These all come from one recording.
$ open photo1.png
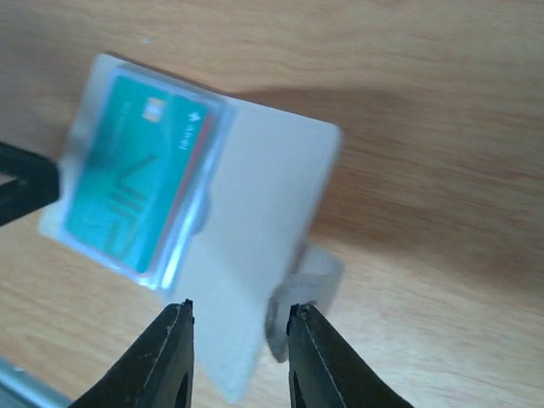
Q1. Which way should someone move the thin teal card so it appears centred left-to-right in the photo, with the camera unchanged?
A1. Right

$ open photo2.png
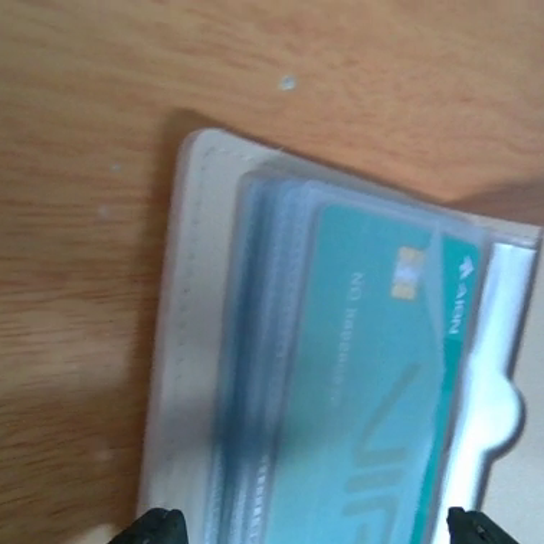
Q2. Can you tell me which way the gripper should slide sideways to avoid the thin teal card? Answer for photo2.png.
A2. Left

